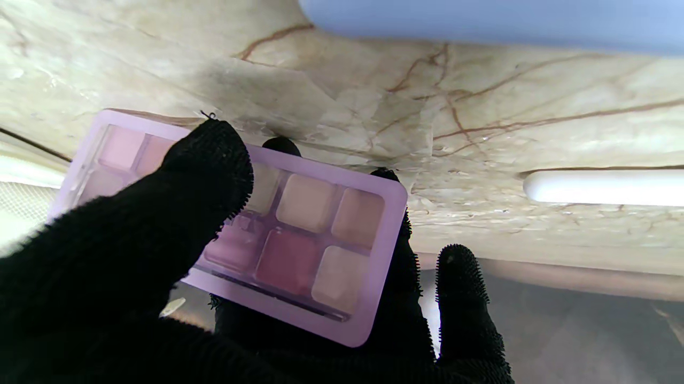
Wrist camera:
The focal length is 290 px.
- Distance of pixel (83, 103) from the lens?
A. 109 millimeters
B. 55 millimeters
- A
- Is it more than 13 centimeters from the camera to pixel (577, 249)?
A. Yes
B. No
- A
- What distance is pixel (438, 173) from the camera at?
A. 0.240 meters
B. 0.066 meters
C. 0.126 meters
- C
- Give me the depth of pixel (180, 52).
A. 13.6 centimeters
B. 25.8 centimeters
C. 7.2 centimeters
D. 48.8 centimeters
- C
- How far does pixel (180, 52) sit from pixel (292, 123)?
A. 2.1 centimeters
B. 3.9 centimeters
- B
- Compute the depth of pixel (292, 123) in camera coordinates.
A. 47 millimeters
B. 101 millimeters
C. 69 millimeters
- B
